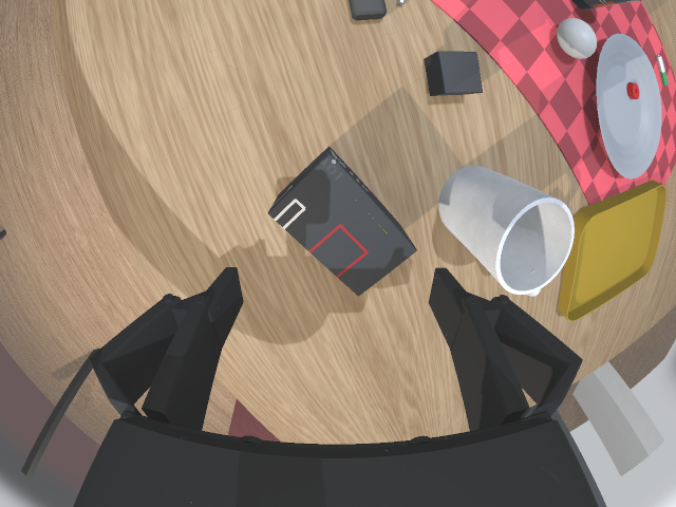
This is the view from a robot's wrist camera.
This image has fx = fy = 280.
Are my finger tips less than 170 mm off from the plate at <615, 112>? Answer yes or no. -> no
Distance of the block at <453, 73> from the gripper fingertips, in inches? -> 6.5 in from the fingertips.
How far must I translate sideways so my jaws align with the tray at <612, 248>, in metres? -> It comes to 0.379 m right.
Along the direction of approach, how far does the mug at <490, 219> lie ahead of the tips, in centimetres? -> 3.6 cm more.
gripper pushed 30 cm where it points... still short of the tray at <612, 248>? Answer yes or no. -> no
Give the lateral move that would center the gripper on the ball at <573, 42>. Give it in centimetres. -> Looks like 20.5 cm right.
